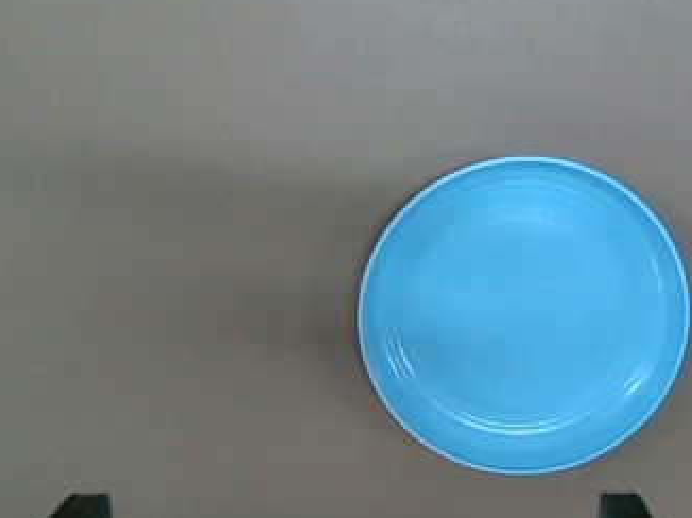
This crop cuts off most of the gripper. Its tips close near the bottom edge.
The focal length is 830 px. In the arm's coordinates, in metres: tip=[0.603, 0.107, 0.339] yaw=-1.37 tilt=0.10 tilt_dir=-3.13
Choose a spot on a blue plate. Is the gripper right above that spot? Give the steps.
Blue plate: pixel (523, 317)
Going straight down, the gripper lands at: (403, 195)
Offset right in the image ≈ 0.073 m
Offset up in the image ≈ -0.077 m
Image right, in the arm's axes = (cos(yaw), sin(yaw)) = (cos(-1.37), sin(-1.37)) = (0.199, -0.980)
Image up, in the arm's axes = (-sin(yaw), cos(yaw)) = (0.980, 0.199)
Move = offset right * image right + offset up * image up = 0.073 * (0.199, -0.980) + (-0.077) * (0.980, 0.199) = (-0.061, -0.087) m
Goal = tip + move = (0.603, 0.107) + (-0.061, -0.087) = (0.542, 0.020) m
Distance to move = sqrt((-0.061)^2 + (-0.087)^2) = 0.106 m
Lined up (within 0.02 m)? 0.106 >= 0.02, so no
